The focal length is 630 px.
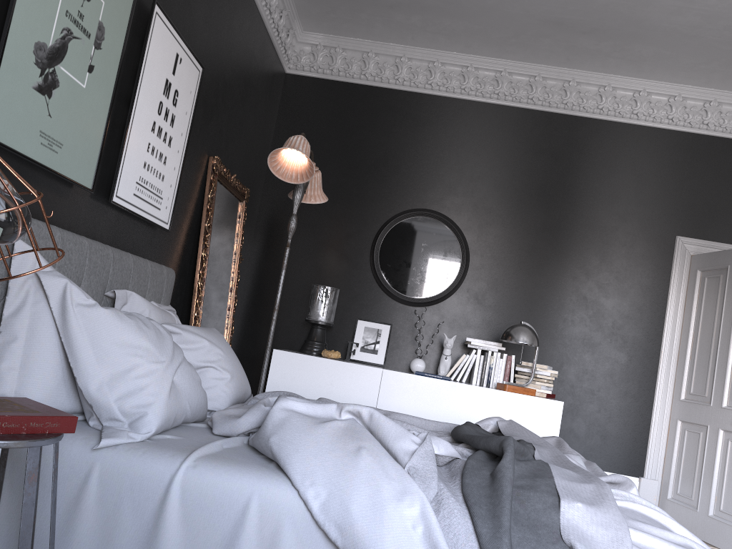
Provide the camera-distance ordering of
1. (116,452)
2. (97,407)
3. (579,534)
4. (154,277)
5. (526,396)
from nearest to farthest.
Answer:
(579,534) < (116,452) < (97,407) < (154,277) < (526,396)

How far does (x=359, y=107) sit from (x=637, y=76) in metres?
2.58

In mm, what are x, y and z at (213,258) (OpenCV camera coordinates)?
(-1142, -215, 4743)

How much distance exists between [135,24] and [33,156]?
1.08 m

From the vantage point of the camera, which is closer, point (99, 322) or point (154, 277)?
point (99, 322)

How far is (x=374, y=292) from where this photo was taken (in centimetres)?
592

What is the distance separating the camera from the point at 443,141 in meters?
6.03

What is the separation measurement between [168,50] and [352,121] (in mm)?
2795

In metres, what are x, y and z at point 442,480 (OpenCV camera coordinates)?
(0.26, 0.65, 2.15)

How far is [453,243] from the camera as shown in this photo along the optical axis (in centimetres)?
589

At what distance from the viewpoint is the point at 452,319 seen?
5849mm

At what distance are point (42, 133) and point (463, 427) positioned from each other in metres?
2.22

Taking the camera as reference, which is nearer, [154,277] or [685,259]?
[154,277]

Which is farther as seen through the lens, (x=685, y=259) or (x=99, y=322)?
(x=685, y=259)

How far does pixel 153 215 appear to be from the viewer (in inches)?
144

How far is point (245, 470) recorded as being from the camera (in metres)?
2.07

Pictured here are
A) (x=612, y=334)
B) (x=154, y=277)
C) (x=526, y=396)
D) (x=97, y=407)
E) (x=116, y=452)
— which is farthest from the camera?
(x=612, y=334)

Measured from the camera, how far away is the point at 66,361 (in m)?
2.30

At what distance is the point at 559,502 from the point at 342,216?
4.32 metres

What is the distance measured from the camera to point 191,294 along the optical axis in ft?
15.3

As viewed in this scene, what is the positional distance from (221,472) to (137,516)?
0.97 ft

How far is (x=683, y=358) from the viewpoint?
5.61 meters

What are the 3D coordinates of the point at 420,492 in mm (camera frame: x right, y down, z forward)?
(170, 639, 1974)
